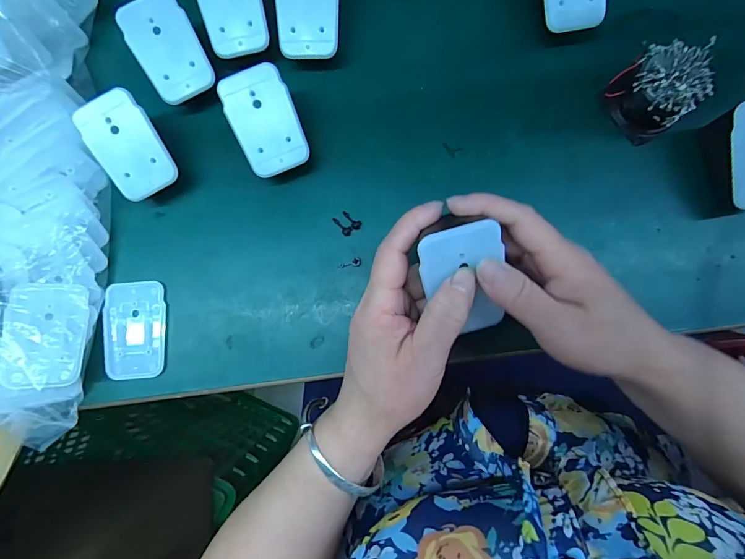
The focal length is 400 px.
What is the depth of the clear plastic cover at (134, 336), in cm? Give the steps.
Edges: (134, 282), (134, 379)
Real span ≈ 7.2 cm
Span in the image = 379 − 282 = 97 px
Distance = focal length × real span ÷ span in the image = 400 × 7.2 ÷ 97 = 29.7 cm
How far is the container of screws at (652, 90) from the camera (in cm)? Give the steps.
Edges: (610, 117), (716, 37)
Real span ≈ 9.3 cm
Span in the image = √((716 − 610)² + (117 − 37)²) = 133 px
Distance = focal length × real span ÷ span in the image = 400 × 9.3 ÷ 133 = 28.0 cm
